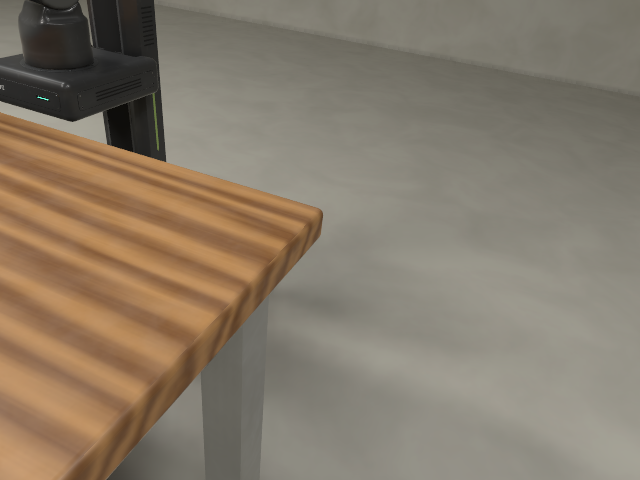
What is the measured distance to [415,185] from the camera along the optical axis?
102.85 inches

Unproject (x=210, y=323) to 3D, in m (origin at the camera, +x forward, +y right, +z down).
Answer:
(0.505, -0.108, 0.083)

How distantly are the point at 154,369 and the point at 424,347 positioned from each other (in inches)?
50.72

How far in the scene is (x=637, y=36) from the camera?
173.34 inches

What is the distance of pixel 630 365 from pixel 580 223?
0.958m

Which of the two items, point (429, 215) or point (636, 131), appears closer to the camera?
point (429, 215)

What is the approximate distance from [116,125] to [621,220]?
91.49 inches

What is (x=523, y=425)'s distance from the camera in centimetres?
140.2

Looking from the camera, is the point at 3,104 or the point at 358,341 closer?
the point at 358,341

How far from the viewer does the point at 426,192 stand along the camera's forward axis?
255.7 cm

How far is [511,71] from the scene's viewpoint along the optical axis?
16.182 feet

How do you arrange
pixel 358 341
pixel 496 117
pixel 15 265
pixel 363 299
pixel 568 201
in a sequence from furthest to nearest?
pixel 496 117 > pixel 568 201 > pixel 363 299 > pixel 358 341 > pixel 15 265

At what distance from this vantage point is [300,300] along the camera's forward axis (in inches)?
69.26

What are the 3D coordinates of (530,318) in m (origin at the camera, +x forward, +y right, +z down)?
(1.795, 0.741, 0.276)

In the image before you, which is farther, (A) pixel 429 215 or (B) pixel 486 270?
(A) pixel 429 215

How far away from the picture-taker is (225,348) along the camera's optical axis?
698 mm

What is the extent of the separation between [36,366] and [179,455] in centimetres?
89.7

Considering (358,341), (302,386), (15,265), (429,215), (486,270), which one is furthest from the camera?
(429,215)

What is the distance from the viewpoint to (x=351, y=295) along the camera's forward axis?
5.934 feet

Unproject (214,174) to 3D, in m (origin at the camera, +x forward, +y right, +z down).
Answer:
(2.503, -0.518, -0.322)

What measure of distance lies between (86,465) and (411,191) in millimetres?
2301

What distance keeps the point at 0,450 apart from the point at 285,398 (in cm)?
107.8

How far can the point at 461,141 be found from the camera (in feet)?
10.535
